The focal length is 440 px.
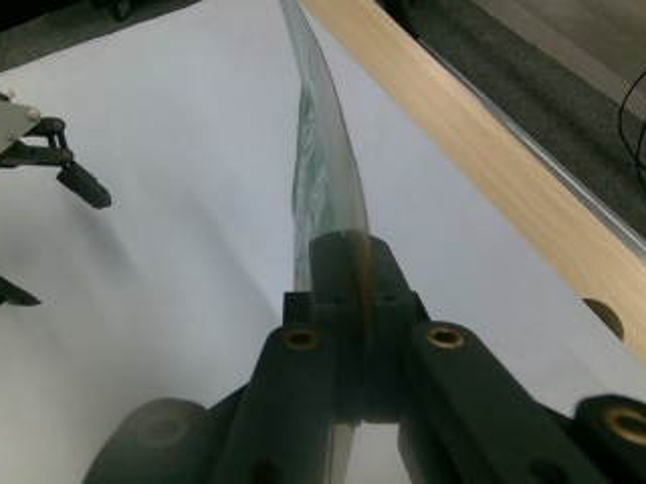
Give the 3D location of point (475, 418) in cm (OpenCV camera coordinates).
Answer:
(1.9, 2.2, 5.5)

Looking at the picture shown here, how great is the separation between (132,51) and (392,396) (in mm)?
536

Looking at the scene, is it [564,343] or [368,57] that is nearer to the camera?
[564,343]

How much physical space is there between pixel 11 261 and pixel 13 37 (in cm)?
157.0

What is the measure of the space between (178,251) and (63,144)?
12.5 cm

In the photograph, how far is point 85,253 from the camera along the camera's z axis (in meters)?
0.384

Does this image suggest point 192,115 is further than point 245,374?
Yes

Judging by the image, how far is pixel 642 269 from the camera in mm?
421

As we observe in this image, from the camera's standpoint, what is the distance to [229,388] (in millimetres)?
339

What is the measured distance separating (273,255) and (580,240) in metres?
0.295

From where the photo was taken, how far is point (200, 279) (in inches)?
14.83

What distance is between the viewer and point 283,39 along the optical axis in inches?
20.05

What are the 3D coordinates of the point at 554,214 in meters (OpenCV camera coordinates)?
(0.228, -0.027, 0.442)

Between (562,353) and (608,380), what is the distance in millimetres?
38

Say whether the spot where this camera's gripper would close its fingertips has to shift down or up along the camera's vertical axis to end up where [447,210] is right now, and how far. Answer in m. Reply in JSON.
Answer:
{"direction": "up", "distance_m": 0.036}

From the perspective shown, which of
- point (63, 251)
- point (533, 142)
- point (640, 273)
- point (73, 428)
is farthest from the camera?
point (533, 142)

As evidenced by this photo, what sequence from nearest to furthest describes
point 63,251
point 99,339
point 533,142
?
point 99,339 → point 63,251 → point 533,142

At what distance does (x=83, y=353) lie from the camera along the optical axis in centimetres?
34.5

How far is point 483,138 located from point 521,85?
3.636 feet

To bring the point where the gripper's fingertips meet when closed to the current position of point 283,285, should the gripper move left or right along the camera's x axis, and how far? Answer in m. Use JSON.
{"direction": "left", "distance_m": 0.039}

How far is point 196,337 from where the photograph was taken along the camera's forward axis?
355 mm

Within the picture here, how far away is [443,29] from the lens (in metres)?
1.525

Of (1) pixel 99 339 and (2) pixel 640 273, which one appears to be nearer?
(1) pixel 99 339

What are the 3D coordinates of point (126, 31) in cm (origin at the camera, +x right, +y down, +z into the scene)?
(-23.4, -25.1, 50.9)

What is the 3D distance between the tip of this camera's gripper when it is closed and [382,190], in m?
0.320

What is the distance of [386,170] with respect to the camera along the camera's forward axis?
433 mm

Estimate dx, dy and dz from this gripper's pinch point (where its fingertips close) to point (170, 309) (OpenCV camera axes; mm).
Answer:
(-133, 50, 251)
